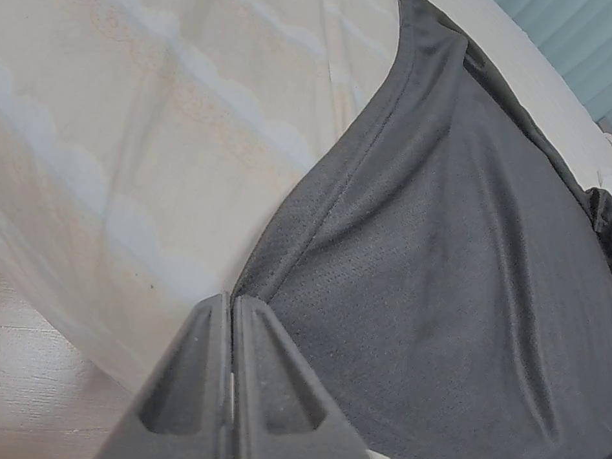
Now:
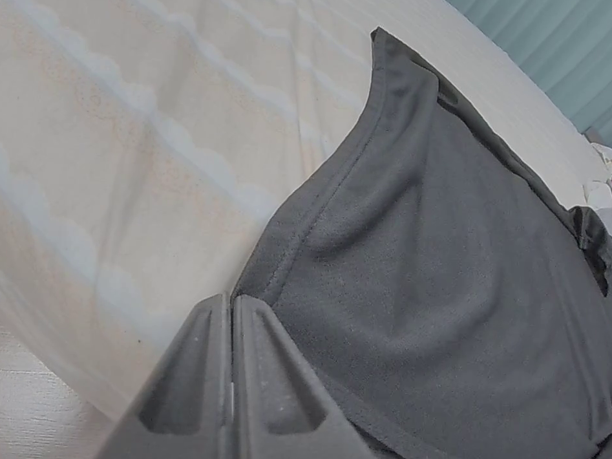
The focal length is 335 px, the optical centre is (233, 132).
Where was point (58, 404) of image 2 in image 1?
[60, 362]
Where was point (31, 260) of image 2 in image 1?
[33, 194]
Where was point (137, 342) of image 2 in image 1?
[150, 288]
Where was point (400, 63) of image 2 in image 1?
[427, 22]
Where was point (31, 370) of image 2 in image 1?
[32, 328]
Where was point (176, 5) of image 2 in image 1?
out of view
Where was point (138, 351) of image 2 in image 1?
[151, 298]
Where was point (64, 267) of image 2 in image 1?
[71, 200]
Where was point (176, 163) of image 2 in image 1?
[199, 91]
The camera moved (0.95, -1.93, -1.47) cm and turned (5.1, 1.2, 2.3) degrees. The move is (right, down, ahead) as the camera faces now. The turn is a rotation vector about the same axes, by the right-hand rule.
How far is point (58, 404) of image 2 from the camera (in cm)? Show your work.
Match in image 1: (60, 362)
Lens distortion: too large to triangulate
Depth ≈ 34.1 cm
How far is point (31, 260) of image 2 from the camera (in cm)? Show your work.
Match in image 1: (33, 194)
Lens distortion: too large to triangulate
Depth ≈ 13.2 cm
